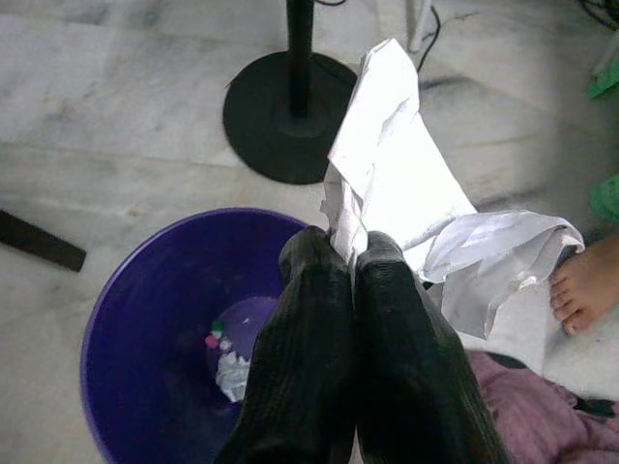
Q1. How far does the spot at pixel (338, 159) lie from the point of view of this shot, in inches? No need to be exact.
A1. 3 inches.

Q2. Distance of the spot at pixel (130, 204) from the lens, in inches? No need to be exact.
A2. 27 inches.

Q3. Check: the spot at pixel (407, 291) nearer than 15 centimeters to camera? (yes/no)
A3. Yes.

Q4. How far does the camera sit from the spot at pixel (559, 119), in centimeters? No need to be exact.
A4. 81 centimeters.

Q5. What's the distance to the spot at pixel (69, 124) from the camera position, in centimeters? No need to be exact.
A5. 73 centimeters.

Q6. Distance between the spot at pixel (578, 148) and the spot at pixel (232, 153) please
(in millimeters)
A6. 700 millimeters.

